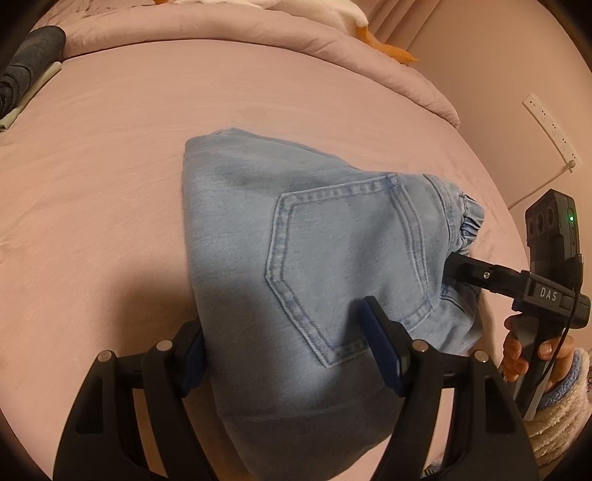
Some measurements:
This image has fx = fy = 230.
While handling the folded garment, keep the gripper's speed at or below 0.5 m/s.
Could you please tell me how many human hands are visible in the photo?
One hand

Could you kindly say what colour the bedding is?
Pale pink

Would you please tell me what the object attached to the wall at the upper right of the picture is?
It is a white power socket strip with a cable plugged into it.

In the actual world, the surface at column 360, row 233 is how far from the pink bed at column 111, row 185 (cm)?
16.3 centimetres

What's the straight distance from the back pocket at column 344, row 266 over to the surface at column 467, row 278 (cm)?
9.9 centimetres

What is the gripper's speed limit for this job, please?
0.5 m/s

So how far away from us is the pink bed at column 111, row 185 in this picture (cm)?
11.0 centimetres

